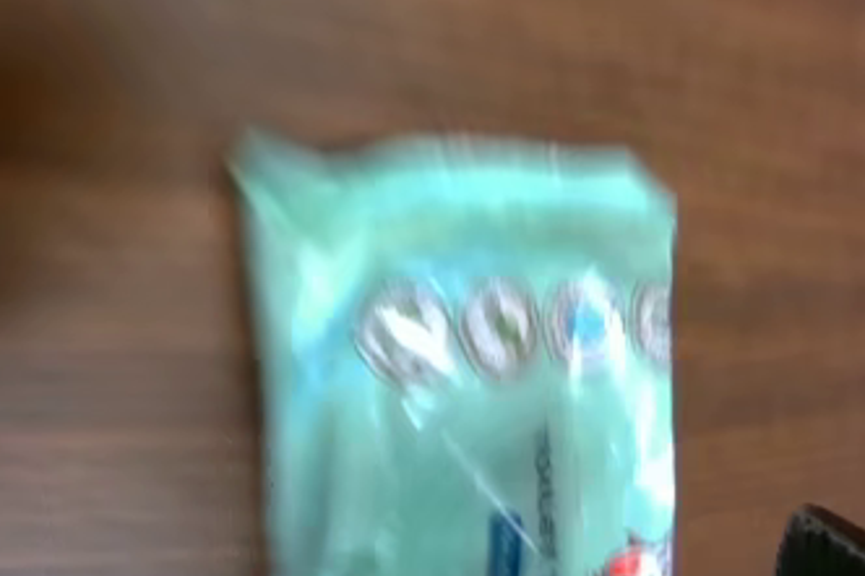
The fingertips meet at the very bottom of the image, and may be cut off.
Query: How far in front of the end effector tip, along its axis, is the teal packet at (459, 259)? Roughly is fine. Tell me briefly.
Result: Still 6 cm.
